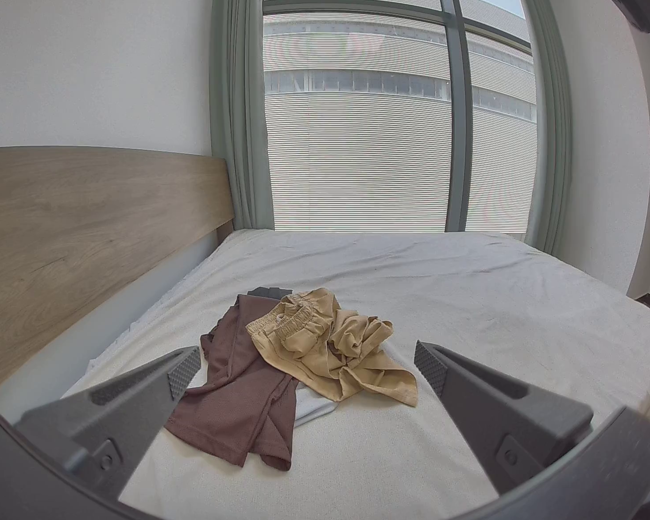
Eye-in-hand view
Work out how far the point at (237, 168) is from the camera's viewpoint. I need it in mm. 1278 millimetres.
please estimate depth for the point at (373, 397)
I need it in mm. 406 millimetres.
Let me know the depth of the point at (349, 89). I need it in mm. 1291 millimetres.
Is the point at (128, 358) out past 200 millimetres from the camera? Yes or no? Yes.
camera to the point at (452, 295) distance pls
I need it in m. 0.74 metres.
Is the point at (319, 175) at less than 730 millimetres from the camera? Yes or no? No.
